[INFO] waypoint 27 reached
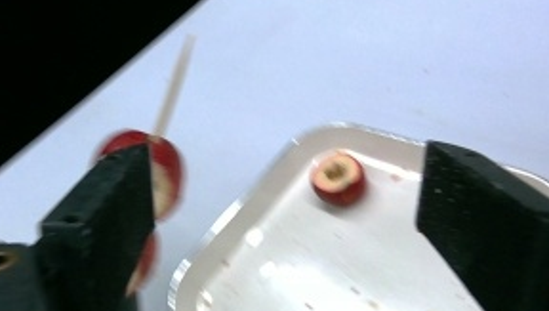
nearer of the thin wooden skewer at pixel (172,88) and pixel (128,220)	pixel (128,220)
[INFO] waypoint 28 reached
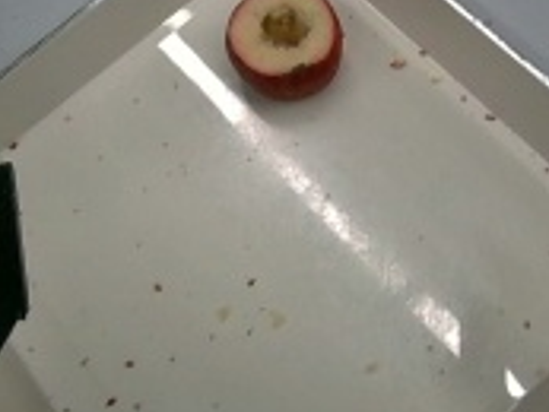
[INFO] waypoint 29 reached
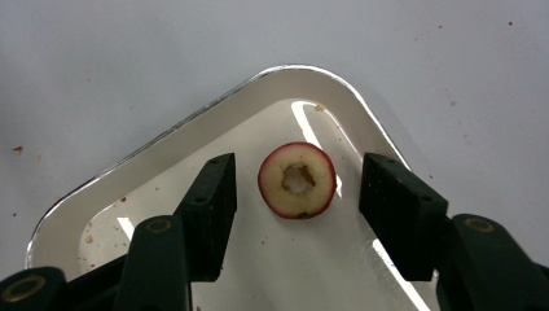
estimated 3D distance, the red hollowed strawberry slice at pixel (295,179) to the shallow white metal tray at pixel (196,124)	5 centimetres
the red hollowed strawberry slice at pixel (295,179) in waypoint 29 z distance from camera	11 centimetres
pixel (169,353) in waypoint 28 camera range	17 centimetres
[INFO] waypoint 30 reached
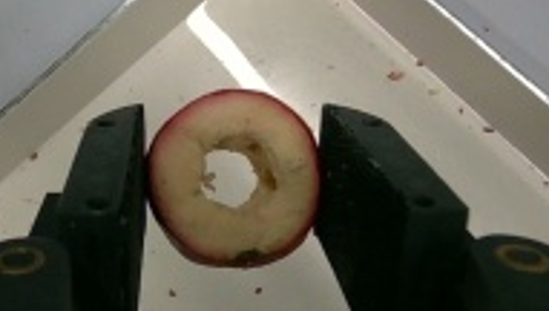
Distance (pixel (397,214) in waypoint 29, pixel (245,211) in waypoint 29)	7 centimetres
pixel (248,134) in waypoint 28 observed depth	18 centimetres
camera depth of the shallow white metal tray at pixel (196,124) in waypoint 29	11 centimetres
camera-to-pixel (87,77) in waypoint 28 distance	19 centimetres
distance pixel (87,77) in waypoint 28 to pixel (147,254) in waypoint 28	5 centimetres
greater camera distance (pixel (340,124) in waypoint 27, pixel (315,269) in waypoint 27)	pixel (340,124) in waypoint 27
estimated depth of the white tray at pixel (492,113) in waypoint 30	17 centimetres
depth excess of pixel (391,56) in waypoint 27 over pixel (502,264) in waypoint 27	24 centimetres
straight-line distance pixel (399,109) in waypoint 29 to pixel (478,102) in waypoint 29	3 centimetres
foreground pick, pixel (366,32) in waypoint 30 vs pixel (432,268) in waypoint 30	pixel (432,268) in waypoint 30
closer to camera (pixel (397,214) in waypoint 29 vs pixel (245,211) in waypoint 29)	pixel (397,214) in waypoint 29
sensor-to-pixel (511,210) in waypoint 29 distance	11 centimetres
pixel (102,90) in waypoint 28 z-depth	19 centimetres
